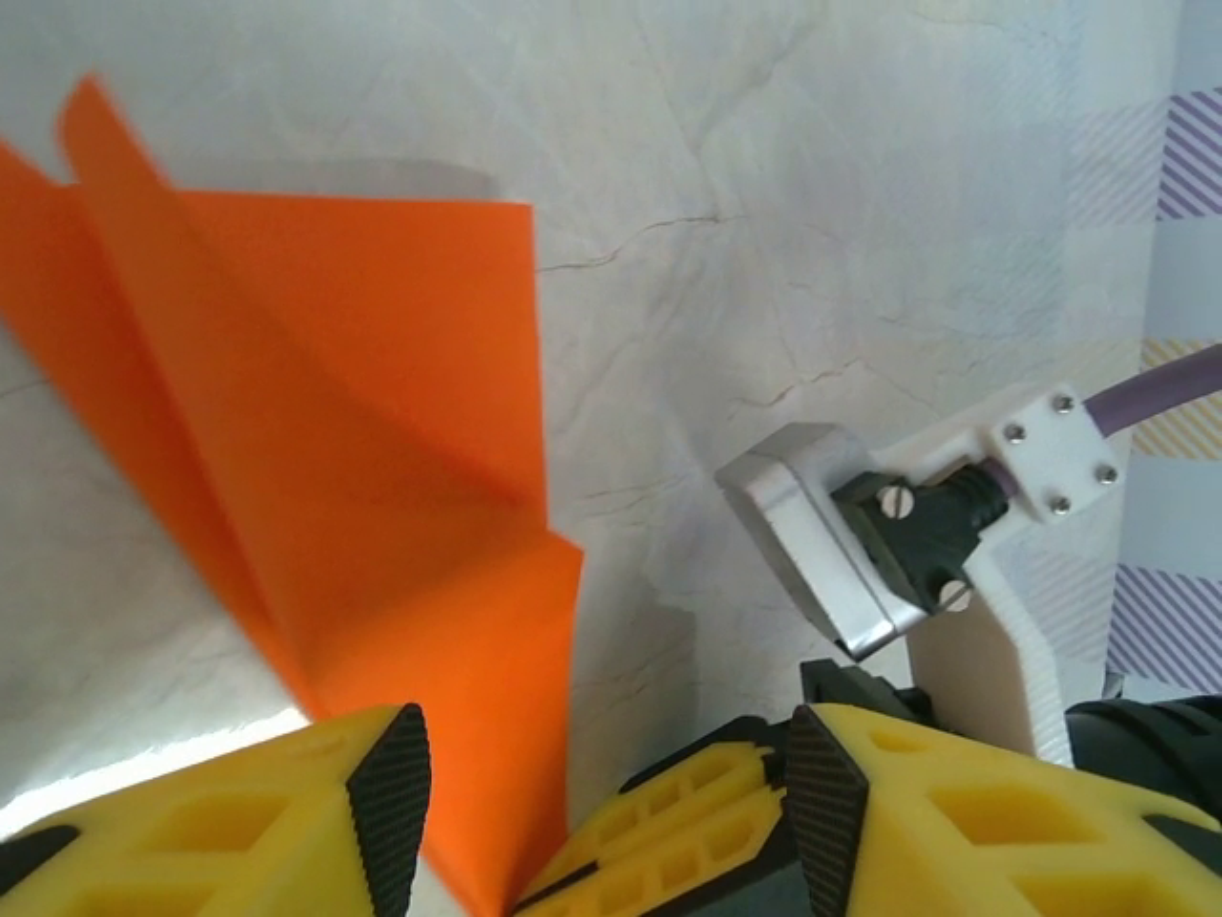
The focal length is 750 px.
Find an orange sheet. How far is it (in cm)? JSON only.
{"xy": [302, 371], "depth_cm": 11.6}
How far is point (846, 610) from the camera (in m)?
0.133
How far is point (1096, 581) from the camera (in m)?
0.498
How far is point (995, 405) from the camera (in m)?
0.130
